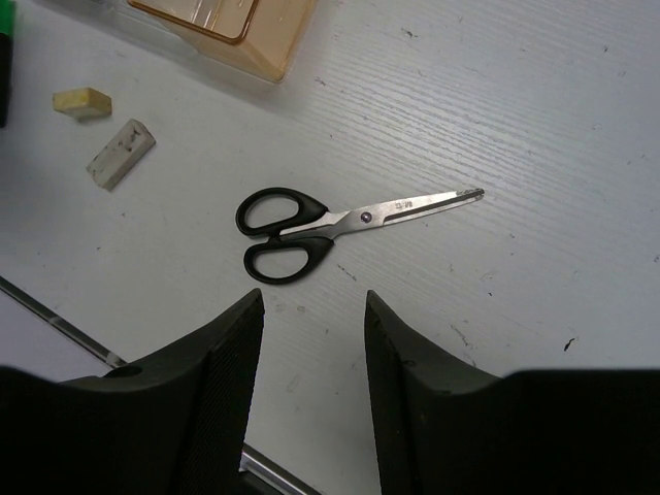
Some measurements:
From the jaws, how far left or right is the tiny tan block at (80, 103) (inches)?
left by 6.8 inches

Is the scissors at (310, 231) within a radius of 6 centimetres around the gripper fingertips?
nope

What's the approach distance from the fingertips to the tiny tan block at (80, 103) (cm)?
18.1 centimetres

